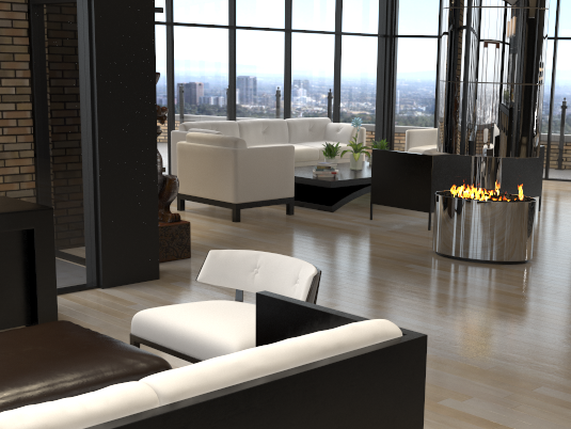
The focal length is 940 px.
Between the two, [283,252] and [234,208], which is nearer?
[283,252]

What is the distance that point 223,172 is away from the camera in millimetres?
9690

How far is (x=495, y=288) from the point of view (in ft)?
22.7

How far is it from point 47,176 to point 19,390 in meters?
3.29

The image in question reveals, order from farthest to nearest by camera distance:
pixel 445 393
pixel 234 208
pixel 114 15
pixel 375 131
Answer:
pixel 375 131, pixel 234 208, pixel 114 15, pixel 445 393

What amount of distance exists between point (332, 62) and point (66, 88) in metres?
7.68

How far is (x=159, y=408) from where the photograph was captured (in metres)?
2.40

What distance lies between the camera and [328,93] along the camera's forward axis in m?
13.8

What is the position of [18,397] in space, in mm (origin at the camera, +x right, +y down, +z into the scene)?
(-940, 648, 3367)

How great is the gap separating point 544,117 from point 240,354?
11770 mm

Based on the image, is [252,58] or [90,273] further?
[252,58]

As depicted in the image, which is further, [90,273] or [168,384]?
[90,273]

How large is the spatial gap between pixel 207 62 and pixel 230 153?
9.89 ft

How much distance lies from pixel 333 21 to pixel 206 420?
462 inches

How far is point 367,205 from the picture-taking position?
10.9m

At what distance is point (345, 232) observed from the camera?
362 inches

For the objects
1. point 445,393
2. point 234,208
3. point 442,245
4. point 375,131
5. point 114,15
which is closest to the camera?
point 445,393

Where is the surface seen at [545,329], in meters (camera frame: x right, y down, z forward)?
(1.64, 0.72, 5.83)

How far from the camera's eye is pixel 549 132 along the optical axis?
13.6 metres

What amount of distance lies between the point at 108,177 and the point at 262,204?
331 cm

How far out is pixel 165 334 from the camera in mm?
4361

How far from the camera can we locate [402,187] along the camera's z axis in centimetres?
954

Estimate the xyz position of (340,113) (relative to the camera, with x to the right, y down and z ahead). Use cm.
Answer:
(83, -149, 1401)
